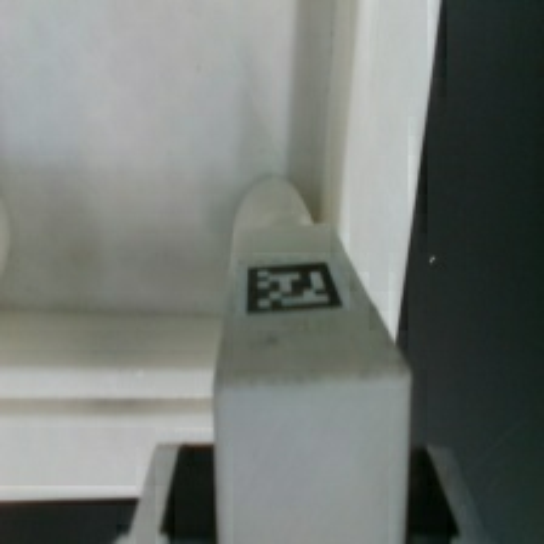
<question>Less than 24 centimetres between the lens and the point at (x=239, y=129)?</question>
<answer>Yes.</answer>
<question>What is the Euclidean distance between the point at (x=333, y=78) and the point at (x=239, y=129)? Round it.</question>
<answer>~4 centimetres.</answer>
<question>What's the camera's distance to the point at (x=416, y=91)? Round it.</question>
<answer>~12 centimetres.</answer>
